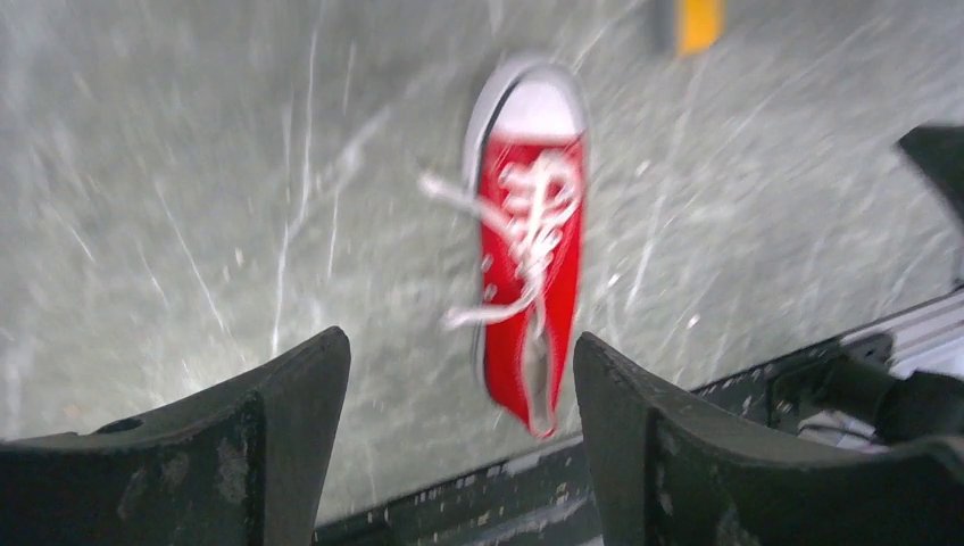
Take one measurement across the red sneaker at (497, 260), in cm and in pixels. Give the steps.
True span: about 23.1 cm
Edges: (487, 392), (513, 58)
Span in pixels = sqrt((513 - 487)^2 + (392 - 58)^2) = 335 px
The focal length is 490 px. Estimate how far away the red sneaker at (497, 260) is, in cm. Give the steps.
Depth = focal length * true span / span in pixels = 490 * 23.1 / 335 = 33.8 cm
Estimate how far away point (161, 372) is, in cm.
30.3
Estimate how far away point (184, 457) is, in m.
0.066
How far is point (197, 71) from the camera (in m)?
0.275
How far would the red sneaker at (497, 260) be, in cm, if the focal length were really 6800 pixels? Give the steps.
Depth = focal length * true span / span in pixels = 6800 * 23.1 / 335 = 468.9 cm
